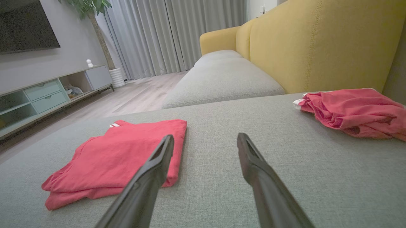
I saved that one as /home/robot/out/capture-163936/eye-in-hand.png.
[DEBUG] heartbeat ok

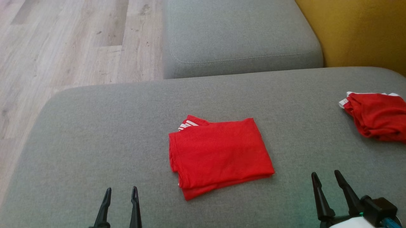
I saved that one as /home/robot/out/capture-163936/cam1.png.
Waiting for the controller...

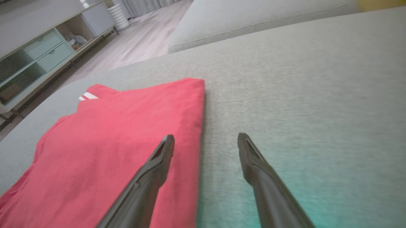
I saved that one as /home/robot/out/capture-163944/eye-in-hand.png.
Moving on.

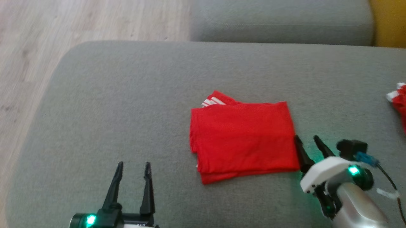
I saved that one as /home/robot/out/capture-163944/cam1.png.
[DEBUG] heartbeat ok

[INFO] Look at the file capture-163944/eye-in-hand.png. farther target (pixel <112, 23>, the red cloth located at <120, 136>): pixel <112, 23>
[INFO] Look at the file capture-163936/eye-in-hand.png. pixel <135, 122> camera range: 43 centimeters
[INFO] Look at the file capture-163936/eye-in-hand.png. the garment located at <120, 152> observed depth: 25 centimeters
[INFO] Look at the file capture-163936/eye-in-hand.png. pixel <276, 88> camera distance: 63 centimeters
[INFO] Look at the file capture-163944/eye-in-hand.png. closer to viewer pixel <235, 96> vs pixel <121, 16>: pixel <235, 96>
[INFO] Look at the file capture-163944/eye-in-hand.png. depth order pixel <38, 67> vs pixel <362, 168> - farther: pixel <38, 67>
